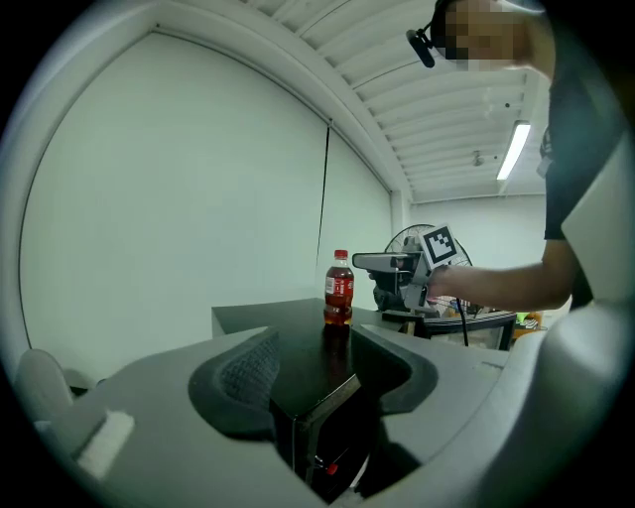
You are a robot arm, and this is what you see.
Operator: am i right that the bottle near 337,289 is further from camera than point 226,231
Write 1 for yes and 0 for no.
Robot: 0
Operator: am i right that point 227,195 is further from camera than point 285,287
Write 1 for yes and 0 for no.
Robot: 0
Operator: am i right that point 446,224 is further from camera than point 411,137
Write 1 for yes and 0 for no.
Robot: 0
